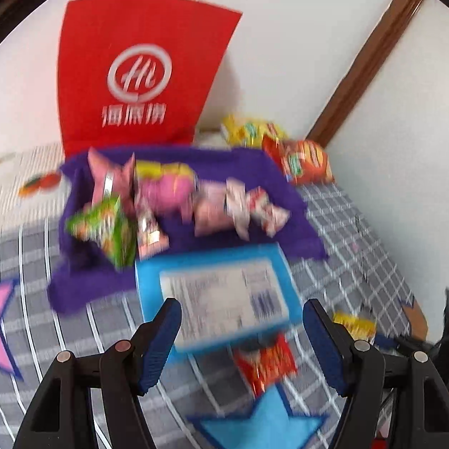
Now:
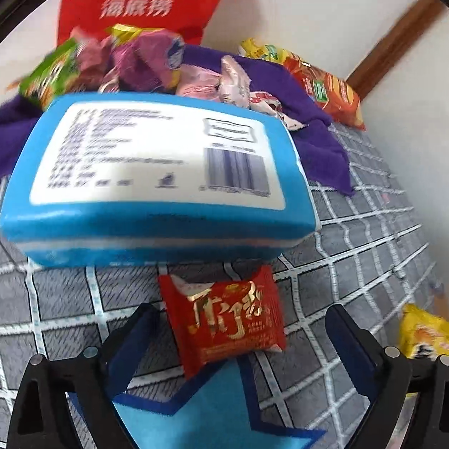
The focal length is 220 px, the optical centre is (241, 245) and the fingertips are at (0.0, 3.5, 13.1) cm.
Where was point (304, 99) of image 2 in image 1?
[285, 187]
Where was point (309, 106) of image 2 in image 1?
[290, 195]
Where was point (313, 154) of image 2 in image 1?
[297, 248]
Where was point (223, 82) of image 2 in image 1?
[230, 205]
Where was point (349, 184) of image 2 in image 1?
[325, 253]
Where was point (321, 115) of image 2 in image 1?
[300, 203]
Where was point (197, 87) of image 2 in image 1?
[211, 209]
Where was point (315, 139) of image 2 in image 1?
[298, 231]
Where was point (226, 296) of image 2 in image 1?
[267, 357]
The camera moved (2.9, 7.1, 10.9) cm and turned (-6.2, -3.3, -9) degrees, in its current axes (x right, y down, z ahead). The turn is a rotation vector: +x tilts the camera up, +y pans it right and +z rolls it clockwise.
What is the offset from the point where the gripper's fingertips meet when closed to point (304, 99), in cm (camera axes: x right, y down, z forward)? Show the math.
Same point in image 1: (285, 187)
Lens distortion: too large to triangulate
Estimated depth ~ 23.8 cm
Right of the camera ~ 8.4 cm
Down from the camera ~ -19.6 cm
Offset = (right, down, depth) - fingertips = (8.4, -19.6, 23.8) - (0.0, 3.5, 13.1) = (8.4, -23.1, 10.7) cm
If I closed now, would that point be between the fingertips? no
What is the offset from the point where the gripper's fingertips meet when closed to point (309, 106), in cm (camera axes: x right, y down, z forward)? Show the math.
Same point in image 1: (290, 195)
Lens distortion: too large to triangulate
Estimated depth ~ 22.9 cm
Right of the camera ~ 8.6 cm
Down from the camera ~ -17.6 cm
Offset = (right, down, depth) - fingertips = (8.6, -17.6, 22.9) - (0.0, 3.5, 13.1) = (8.6, -21.1, 9.8) cm
If I closed now, would that point be between the fingertips? no
